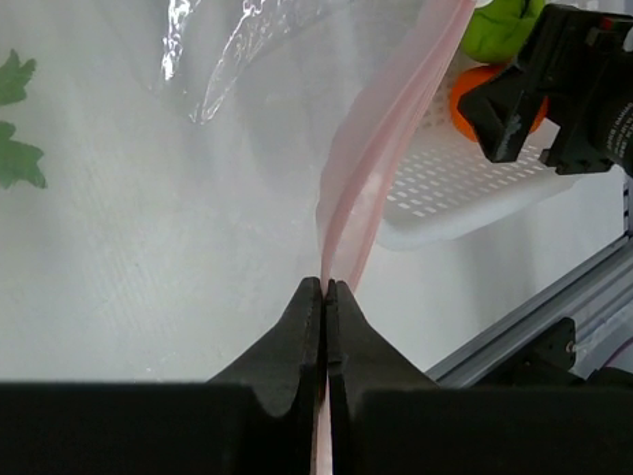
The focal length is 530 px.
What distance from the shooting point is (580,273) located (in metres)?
0.638

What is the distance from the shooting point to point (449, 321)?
1.692 ft

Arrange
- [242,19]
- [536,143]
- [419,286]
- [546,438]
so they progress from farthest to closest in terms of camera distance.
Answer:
[419,286], [536,143], [242,19], [546,438]

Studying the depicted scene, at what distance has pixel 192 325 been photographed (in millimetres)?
370

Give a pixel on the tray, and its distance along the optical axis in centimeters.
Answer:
[469, 178], 38.8 centimeters

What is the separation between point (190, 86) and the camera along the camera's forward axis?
333 mm

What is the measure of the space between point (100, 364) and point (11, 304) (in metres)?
0.066

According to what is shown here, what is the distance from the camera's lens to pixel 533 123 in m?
0.334

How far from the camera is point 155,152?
33.0cm

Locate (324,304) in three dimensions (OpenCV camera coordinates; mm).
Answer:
(2, 15, 123)

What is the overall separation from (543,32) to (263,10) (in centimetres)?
17.4

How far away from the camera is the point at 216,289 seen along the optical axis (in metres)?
0.373

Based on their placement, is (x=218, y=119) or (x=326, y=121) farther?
(x=326, y=121)

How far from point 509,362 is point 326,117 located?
1.149 ft

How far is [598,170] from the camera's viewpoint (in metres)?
0.319

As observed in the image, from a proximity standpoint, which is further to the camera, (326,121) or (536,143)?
(536,143)

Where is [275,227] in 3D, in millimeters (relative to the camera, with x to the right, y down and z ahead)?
(-29, -7, 388)

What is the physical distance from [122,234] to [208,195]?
2.35 inches

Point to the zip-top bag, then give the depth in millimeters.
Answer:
(238, 43), 342 millimeters
